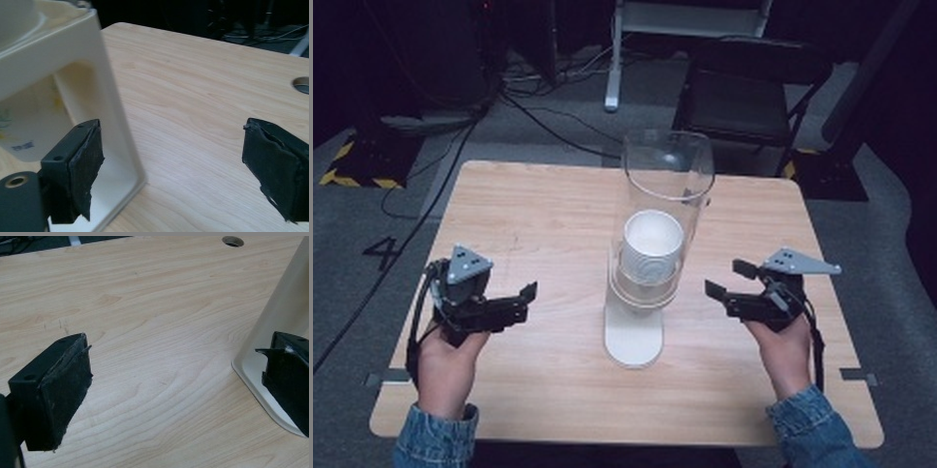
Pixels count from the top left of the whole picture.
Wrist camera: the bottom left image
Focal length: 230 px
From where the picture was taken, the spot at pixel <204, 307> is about 36.8 cm away.
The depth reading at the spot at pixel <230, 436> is 24.5 cm.
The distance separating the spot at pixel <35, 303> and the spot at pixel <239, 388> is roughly 32.2 cm.
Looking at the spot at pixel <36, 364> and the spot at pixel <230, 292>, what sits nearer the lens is the spot at pixel <36, 364>.
